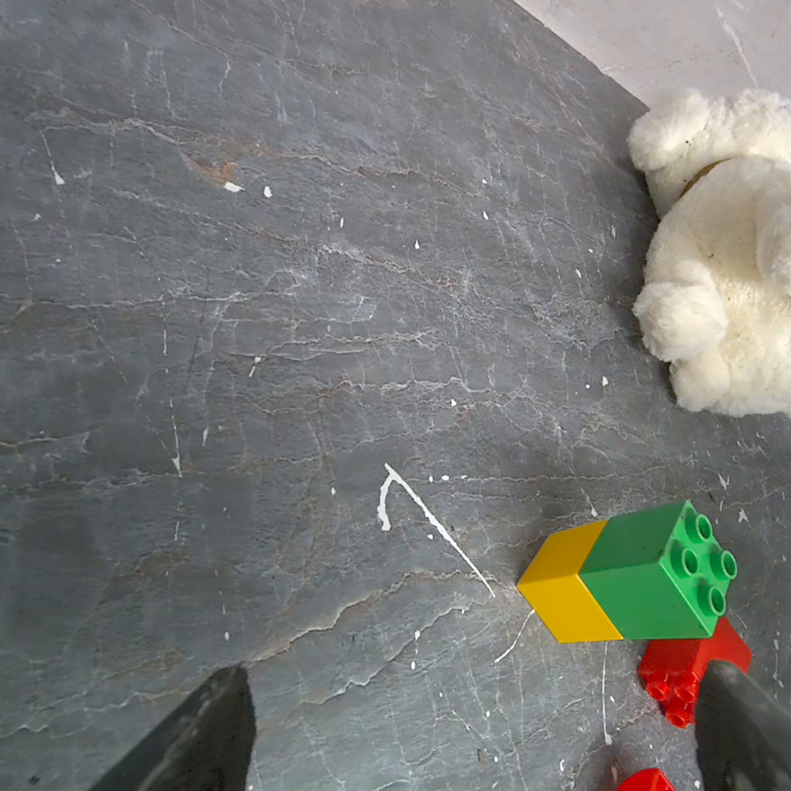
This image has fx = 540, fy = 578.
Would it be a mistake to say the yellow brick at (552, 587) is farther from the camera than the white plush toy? yes
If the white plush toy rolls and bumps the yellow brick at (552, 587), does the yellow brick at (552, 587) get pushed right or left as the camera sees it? left
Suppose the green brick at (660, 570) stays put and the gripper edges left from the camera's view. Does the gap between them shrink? no
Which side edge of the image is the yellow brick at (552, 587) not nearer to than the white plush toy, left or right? right
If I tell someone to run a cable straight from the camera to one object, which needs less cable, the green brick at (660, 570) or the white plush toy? the green brick
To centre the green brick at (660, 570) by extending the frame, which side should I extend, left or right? right
